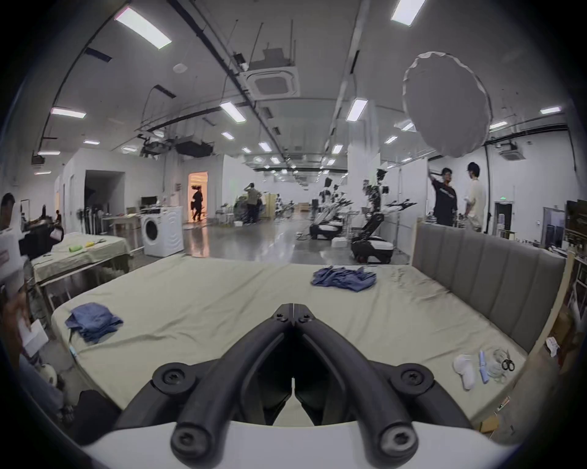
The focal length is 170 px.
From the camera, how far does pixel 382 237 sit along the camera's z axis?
4.10 meters

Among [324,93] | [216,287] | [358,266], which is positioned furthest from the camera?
[324,93]

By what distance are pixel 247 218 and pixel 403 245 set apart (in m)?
5.60

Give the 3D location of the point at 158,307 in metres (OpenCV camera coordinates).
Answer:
(-0.568, 0.303, 0.544)

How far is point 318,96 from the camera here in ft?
17.09

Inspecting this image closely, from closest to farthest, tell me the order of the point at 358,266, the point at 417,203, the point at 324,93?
the point at 358,266 < the point at 417,203 < the point at 324,93

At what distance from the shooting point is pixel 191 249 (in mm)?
3057

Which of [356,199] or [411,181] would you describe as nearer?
[411,181]

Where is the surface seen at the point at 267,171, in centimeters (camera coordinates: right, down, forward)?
(-125.4, -299.9, 783.3)

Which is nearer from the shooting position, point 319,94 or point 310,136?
point 319,94

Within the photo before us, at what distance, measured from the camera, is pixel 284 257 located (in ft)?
9.51

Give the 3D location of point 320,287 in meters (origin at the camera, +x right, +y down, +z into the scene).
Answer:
(0.138, 0.272, 0.870)

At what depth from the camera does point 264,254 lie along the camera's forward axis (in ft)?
9.97

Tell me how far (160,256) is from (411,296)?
10.942ft

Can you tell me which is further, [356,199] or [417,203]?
[356,199]

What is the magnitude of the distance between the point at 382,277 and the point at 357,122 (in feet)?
22.04

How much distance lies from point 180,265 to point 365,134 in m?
6.98

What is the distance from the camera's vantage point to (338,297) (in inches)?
30.14

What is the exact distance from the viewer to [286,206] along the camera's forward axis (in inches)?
299.29

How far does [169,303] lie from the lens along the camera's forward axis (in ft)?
1.94

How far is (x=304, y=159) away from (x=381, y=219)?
254.75 inches

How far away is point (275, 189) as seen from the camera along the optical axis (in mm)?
7715

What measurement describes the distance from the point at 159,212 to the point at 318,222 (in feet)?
11.59
